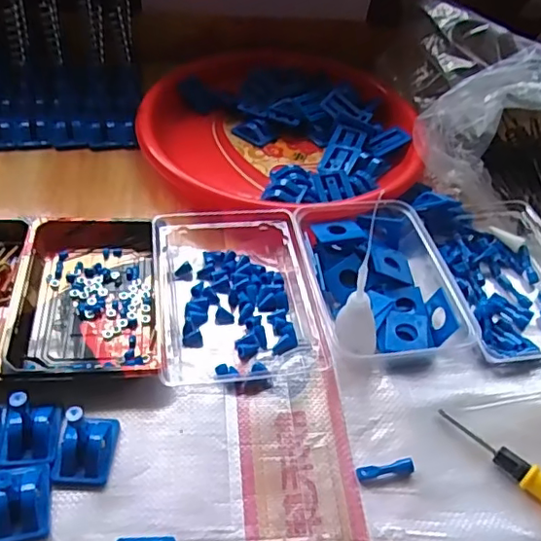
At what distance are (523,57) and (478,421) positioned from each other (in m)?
0.377

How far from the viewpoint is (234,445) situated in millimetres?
383

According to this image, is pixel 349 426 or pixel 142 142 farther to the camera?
pixel 142 142

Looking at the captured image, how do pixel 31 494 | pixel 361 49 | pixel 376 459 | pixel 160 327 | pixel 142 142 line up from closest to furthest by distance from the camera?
pixel 31 494 → pixel 376 459 → pixel 160 327 → pixel 142 142 → pixel 361 49

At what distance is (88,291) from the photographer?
46.1 centimetres

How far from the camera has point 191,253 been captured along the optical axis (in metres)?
0.504

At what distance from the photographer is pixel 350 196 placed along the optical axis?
1.843 feet

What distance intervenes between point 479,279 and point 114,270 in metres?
0.317

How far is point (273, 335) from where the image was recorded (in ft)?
1.485

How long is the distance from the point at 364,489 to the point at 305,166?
0.351 metres

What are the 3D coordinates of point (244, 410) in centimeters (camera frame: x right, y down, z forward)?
(-1.8, 9.8, 40.2)

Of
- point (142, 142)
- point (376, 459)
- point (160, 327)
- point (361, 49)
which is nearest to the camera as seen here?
point (376, 459)

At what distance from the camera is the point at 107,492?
0.354 m

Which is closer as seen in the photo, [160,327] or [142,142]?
[160,327]

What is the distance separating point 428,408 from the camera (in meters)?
0.412

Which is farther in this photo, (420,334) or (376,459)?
(420,334)

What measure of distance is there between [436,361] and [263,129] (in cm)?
32.9

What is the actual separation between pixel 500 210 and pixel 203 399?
34.5 cm

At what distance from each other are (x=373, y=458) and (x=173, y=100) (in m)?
0.460

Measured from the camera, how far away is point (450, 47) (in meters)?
0.598

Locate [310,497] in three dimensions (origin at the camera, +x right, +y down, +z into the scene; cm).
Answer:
(2.5, 14.3, 35.9)

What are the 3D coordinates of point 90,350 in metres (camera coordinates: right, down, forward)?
(-0.135, 0.060, 0.426)

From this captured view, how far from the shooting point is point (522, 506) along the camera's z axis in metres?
0.367
